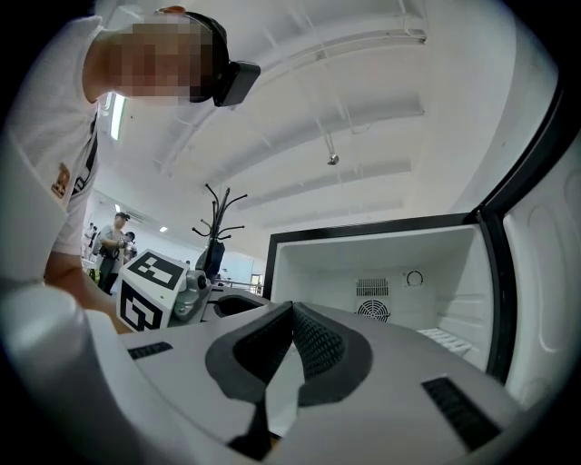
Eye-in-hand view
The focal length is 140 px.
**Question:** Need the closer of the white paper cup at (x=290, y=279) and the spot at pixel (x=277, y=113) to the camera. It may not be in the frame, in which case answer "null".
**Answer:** null

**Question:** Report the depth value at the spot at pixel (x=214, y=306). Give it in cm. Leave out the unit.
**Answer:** 15

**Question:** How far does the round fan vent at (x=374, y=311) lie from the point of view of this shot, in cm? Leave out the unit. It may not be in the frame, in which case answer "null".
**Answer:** 35

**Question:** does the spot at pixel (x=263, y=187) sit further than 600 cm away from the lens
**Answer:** No.

